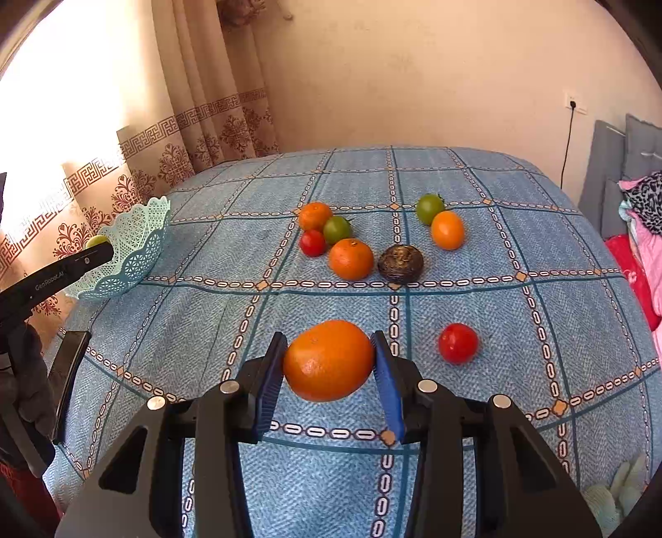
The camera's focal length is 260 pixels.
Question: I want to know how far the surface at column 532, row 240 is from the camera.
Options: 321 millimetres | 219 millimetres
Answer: 219 millimetres

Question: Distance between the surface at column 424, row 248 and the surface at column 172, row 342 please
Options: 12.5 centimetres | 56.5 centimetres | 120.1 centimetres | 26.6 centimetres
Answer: 26.6 centimetres

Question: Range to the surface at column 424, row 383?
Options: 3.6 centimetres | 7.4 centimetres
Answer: 7.4 centimetres

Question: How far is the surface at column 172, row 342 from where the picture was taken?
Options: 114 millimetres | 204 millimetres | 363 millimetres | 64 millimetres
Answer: 204 millimetres

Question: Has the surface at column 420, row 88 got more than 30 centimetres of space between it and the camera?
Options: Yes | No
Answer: Yes

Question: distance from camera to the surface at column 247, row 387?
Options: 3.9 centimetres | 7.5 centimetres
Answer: 7.5 centimetres

